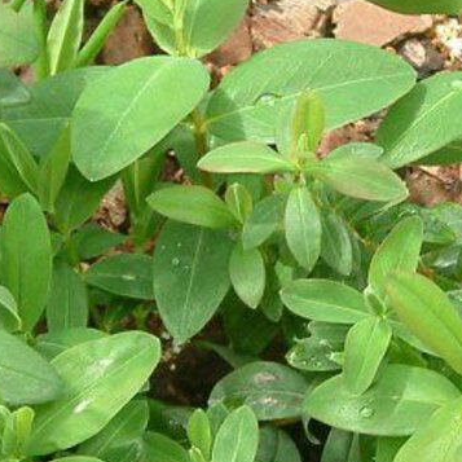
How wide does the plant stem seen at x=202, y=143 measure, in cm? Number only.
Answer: 0.3
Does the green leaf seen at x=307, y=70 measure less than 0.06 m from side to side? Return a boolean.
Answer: True
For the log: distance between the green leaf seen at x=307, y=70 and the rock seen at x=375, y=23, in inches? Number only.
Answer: 5.8
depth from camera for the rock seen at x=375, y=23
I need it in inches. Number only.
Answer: 34.0
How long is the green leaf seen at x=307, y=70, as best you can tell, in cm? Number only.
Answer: 6.5
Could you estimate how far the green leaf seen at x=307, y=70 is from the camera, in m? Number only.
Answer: 0.723
